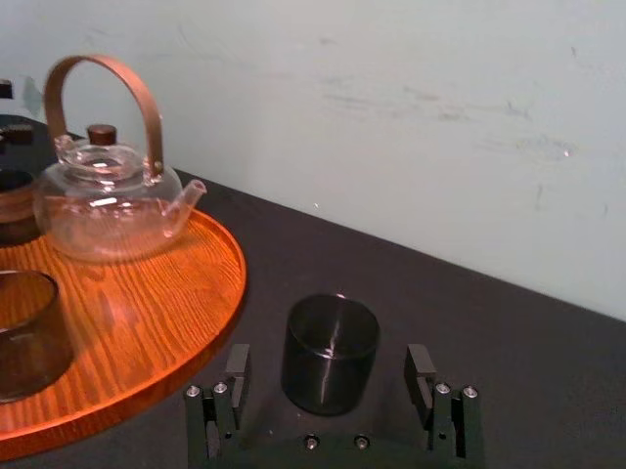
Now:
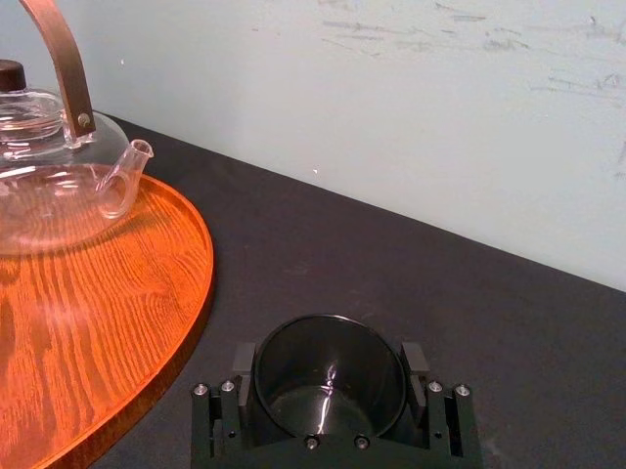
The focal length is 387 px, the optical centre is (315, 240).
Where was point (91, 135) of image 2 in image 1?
[160, 176]
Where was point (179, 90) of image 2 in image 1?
[208, 140]
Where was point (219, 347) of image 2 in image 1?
[253, 324]
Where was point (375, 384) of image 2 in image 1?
[361, 337]
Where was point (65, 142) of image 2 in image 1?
[143, 181]
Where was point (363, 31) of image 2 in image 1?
[353, 103]
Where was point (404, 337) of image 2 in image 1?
[384, 321]
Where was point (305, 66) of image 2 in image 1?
[310, 126]
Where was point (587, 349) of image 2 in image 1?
[516, 331]
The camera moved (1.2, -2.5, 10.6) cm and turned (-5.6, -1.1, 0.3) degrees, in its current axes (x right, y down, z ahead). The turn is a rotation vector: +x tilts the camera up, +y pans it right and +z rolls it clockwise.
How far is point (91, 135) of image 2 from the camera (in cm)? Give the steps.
In image 1: (160, 176)
Lens distortion: small
Without the rotation = (160, 176) rotated by (5.6, 1.1, -0.3) degrees = (165, 138)
Shift in x = 165 − 91 = 74 px
Pixels from centre = 165 − 315 = -150 px
Depth = (focal length × move right − pixels from centre × move ahead) / shift = (387 × 1.2 − (-150) × 10.6) / 74 = (464.4 − (-1590)) / 74 = 2054.4 / 74 = 27.8 cm
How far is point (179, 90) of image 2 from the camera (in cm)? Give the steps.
In image 1: (208, 140)
Lens distortion: small
Without the rotation = (208, 140) rotated by (5.6, 1.1, -0.3) degrees = (212, 100)
Shift in x = 212 − 179 = 33 px
Pixels from centre = 212 − 315 = -103 px
Depth = (focal length × move right − pixels from centre × move ahead) / shift = (387 × 1.2 − (-103) × 10.6) / 33 = (464.4 − (-1091.8)) / 33 = 1556.2 / 33 = 47.2 cm
